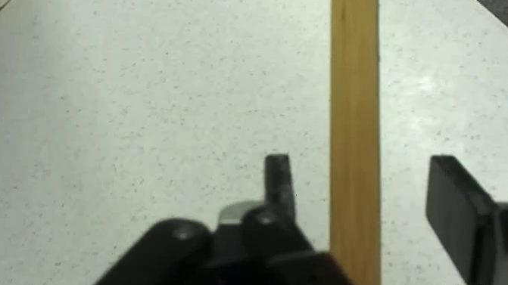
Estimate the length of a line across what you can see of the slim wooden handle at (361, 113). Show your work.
Actual span ≈ 1.3 cm
Endpoints: (331, 113), (378, 113)
Span in pixels = 378 − 331 = 47 px
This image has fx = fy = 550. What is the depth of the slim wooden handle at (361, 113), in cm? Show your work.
Distance = focal length × actual span ÷ span in pixels = 550 × 1.3 ÷ 47 = 15.2 cm
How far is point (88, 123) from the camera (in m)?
0.396
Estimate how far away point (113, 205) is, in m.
0.352
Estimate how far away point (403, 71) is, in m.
0.334
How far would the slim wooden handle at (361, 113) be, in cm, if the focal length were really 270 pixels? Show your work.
Distance = focal length × actual span ÷ span in pixels = 270 × 1.3 ÷ 47 = 7.5 cm
